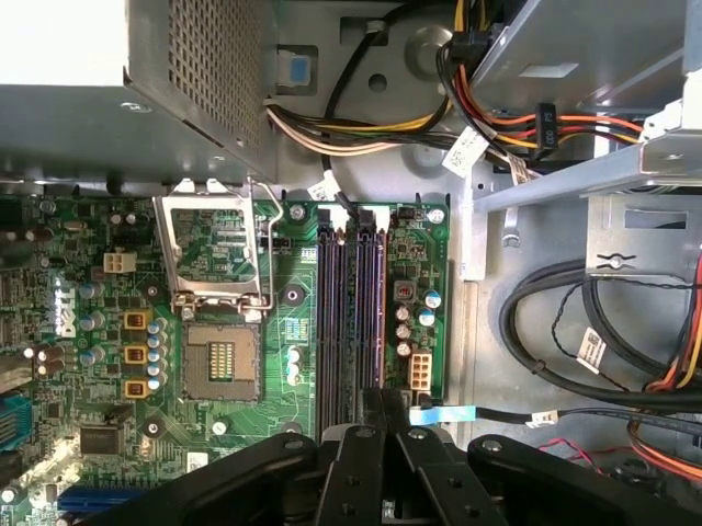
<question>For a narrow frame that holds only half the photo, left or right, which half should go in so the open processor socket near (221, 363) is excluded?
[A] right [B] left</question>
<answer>A</answer>
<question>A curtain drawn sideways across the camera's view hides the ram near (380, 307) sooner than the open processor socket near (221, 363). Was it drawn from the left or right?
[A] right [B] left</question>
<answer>A</answer>
